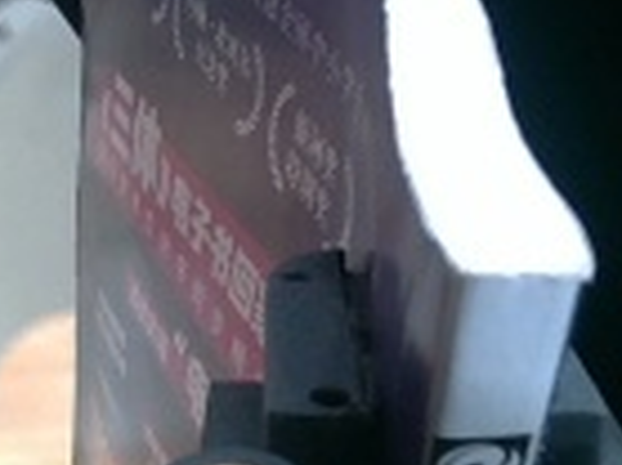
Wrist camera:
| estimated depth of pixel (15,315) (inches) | 17.0 |
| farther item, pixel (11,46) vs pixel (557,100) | pixel (557,100) |
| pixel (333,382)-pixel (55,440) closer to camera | pixel (333,382) |
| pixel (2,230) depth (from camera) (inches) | 17.3 |
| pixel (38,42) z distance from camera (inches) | 17.3 |
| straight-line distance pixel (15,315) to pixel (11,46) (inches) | 4.8 |
